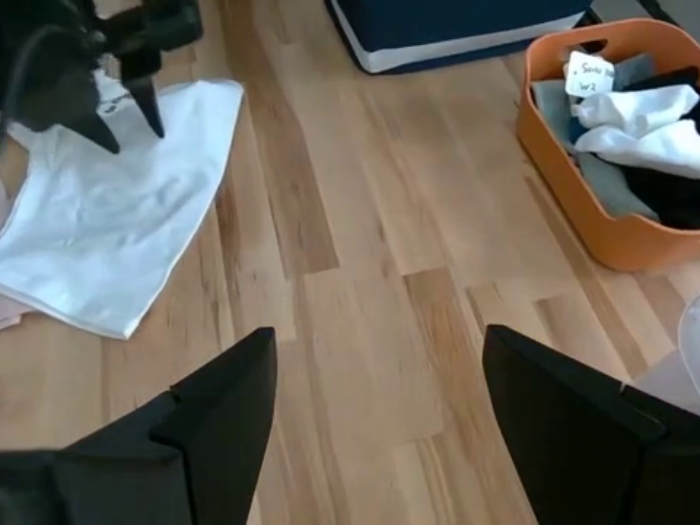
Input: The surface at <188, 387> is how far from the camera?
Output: That's 7.4cm.
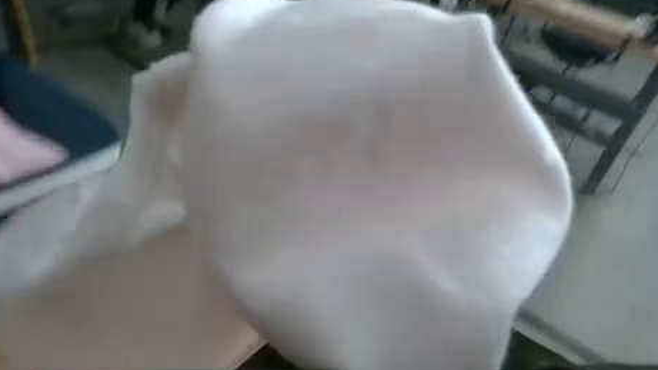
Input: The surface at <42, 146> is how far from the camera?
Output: That's 47.0cm.
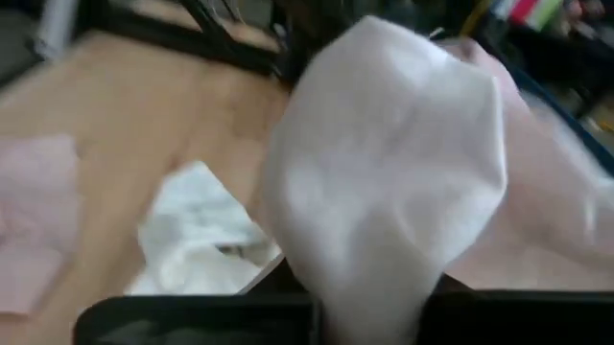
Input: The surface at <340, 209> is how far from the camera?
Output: That's 7.6cm.
